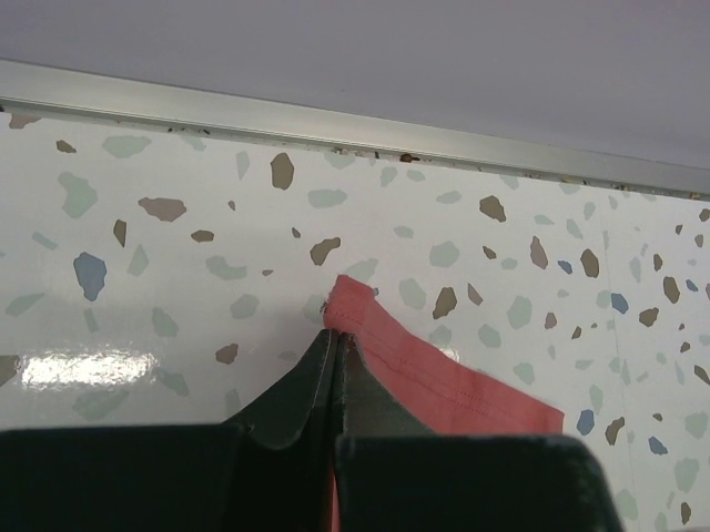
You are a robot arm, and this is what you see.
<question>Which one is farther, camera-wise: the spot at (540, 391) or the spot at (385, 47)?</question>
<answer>The spot at (540, 391) is more distant.</answer>
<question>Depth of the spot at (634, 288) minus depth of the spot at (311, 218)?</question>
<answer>Around 59 mm deeper.</answer>
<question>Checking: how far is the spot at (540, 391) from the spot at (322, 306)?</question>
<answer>My estimate is 138 mm.</answer>
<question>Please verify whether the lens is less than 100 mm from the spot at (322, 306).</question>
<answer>no</answer>
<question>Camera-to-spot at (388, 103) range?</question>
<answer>The camera is 242 mm from the spot at (388, 103).</answer>
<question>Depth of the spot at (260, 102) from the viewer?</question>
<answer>The depth is 232 mm.</answer>
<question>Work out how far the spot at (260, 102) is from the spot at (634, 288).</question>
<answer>I'd say 264 mm.</answer>
